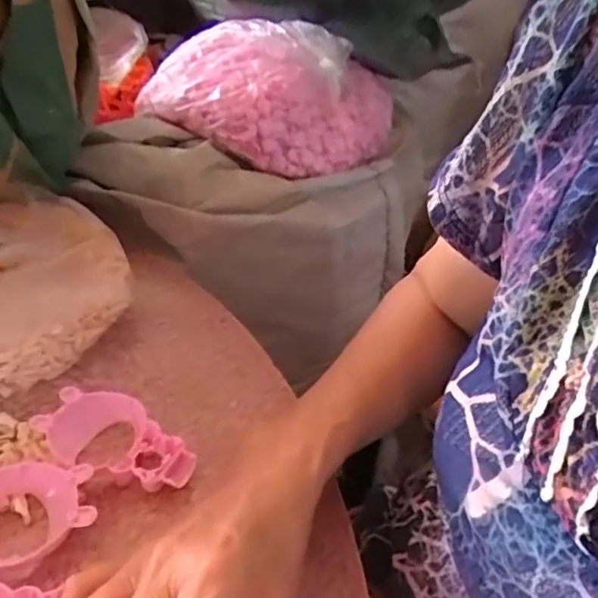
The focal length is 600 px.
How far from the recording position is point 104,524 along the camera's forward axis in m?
0.35

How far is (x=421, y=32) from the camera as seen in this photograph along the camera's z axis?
32.64 inches

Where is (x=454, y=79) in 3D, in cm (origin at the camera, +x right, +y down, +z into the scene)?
(29.4, -41.6, 113.5)

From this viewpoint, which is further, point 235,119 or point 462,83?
point 462,83

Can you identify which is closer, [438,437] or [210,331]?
[438,437]

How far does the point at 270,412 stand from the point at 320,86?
0.43 metres

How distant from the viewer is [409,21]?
2.720 feet

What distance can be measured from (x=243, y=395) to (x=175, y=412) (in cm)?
5.1

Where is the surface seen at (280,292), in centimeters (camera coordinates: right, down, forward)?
(-2.1, -0.7, 67.9)

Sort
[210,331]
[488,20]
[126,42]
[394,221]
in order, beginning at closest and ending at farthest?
[210,331] → [394,221] → [126,42] → [488,20]

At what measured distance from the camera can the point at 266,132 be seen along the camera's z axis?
644 mm

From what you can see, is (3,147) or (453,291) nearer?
(453,291)

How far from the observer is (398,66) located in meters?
0.81

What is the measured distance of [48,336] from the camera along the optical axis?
433 millimetres

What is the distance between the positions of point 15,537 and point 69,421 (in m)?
0.08

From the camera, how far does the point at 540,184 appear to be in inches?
10.60

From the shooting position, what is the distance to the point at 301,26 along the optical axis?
74.3 centimetres

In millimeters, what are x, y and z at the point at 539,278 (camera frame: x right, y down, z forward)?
(96, -8, 240)

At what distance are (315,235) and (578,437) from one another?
18.66 inches

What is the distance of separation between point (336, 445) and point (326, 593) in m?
0.08

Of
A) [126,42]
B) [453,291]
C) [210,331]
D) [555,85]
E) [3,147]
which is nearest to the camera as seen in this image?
[555,85]

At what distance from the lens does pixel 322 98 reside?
699 mm

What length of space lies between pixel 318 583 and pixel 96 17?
1.04 m
